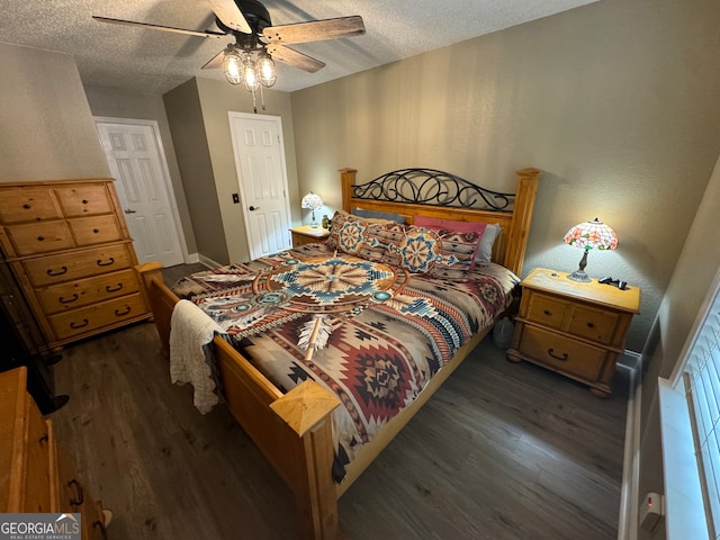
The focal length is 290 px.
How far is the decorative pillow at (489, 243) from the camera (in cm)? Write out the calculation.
Endpoints: (495, 223), (482, 262)
Physical span ≈ 34.5 cm
Span in the image = √((495 − 482)² + (262 − 223)²) = 41 px
Distance = focal length × physical span ÷ span in the image = 290 × 34.5 ÷ 41 = 244.0 cm
